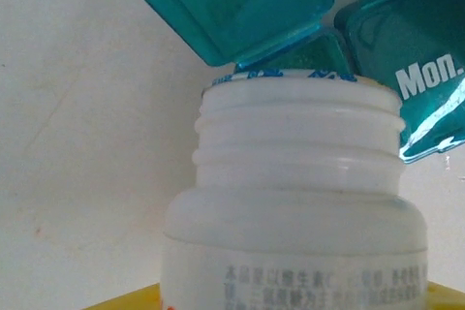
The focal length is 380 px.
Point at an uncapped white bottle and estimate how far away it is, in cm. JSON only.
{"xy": [291, 238], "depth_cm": 5.3}
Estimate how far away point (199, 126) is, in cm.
6.8
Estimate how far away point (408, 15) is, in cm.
8.0
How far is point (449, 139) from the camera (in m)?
0.09
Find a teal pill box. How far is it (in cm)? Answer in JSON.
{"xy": [441, 65], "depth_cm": 8.3}
